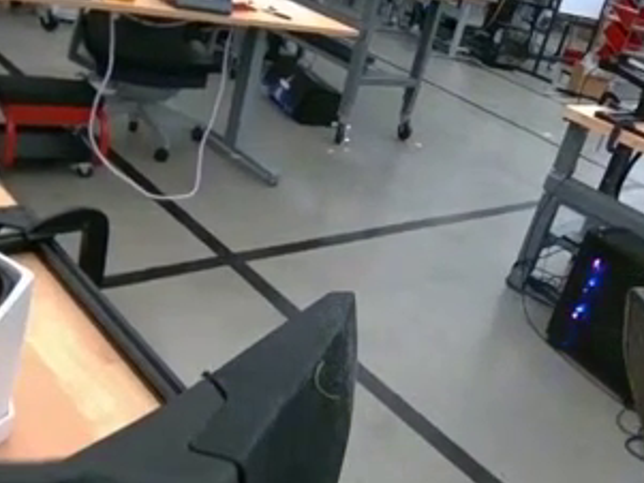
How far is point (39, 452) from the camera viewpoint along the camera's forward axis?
0.60 metres

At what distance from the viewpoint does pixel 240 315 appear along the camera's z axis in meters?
2.36

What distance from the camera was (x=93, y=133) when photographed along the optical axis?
294.7 centimetres

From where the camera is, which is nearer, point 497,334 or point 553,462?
point 553,462

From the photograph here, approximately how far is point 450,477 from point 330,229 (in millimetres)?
1415

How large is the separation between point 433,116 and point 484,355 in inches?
116.80

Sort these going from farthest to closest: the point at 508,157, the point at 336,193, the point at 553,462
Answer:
the point at 508,157 → the point at 336,193 → the point at 553,462

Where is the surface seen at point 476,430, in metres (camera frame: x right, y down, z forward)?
(0.470, 0.571, 2.068)

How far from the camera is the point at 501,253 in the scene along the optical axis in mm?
3210

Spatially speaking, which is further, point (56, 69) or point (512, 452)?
point (56, 69)

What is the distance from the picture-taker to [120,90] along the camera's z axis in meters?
3.08

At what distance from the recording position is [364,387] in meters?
2.15

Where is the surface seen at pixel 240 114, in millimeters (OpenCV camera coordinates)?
(-401, -654, 3586)

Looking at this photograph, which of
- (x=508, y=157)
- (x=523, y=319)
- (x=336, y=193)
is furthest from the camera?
(x=508, y=157)

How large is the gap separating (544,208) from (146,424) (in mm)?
2819

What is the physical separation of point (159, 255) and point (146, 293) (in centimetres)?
26.1

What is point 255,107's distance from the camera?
429.0 centimetres

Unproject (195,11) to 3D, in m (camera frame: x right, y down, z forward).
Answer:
(-0.466, -0.870, 2.642)

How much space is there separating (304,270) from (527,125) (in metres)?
3.05

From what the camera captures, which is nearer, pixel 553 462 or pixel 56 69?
pixel 553 462

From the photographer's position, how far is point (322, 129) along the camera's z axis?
4.27 m

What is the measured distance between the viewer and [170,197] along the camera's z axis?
300.5 centimetres

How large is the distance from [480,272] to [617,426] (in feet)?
3.15
